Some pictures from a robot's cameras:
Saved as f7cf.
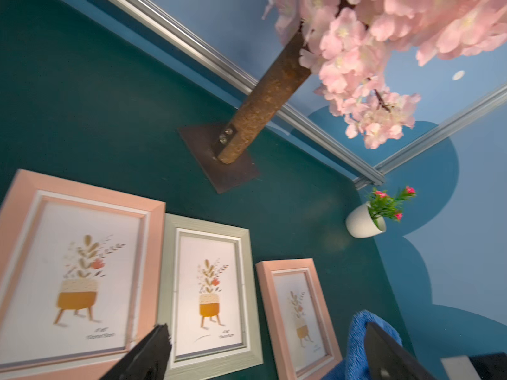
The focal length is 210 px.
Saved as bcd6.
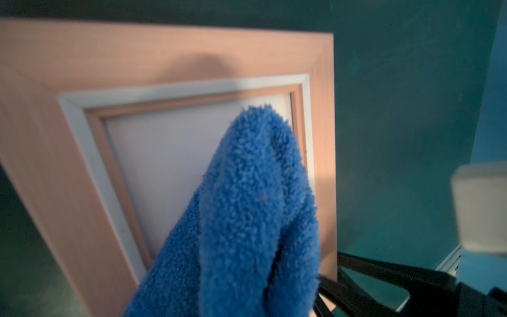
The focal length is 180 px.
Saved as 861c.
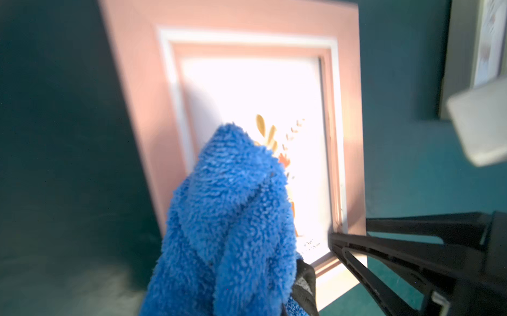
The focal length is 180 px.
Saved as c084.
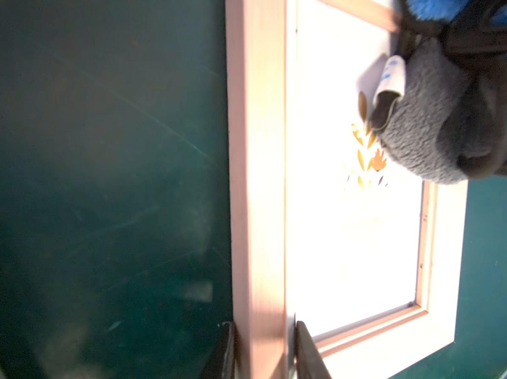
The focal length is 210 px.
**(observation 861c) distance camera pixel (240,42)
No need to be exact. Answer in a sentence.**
The estimated depth of pixel (240,42) from the camera is 99 mm.

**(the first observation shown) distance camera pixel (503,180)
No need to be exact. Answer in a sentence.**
Pixel (503,180) lies at roughly 496 mm from the camera.

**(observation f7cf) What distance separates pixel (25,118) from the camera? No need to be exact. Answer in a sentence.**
The z-distance from the camera to pixel (25,118) is 265 mm.

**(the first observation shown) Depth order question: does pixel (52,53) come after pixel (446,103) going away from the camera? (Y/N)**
N

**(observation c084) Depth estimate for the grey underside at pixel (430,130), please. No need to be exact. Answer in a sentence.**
The distance from the camera to the grey underside at pixel (430,130) comes out to 95 mm.

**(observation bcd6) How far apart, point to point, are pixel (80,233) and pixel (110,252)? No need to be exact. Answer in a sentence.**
Pixel (80,233) and pixel (110,252) sit about 13 mm from each other.

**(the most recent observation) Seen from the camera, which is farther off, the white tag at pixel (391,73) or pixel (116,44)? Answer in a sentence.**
Looking at the white tag at pixel (391,73) and pixel (116,44), the one further back is the white tag at pixel (391,73).

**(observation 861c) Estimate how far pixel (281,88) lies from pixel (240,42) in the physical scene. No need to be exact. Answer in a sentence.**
In the real scene, pixel (240,42) and pixel (281,88) are separated by 34 mm, point to point.

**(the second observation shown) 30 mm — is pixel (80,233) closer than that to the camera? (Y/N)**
N

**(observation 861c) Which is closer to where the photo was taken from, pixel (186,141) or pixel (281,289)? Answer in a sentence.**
Between pixel (186,141) and pixel (281,289), the one that comes first in depth is pixel (281,289).

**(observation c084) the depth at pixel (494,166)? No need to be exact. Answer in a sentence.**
Along the camera's viewing axis, pixel (494,166) is 85 mm out.

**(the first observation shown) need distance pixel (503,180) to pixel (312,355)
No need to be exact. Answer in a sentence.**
Going straight from pixel (503,180) to pixel (312,355) covers 626 mm.

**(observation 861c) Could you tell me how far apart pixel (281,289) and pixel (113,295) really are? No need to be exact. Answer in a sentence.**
Pixel (281,289) and pixel (113,295) sit about 98 mm from each other.

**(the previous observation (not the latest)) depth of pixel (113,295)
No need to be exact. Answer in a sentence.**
From the lens, pixel (113,295) is about 97 mm away.

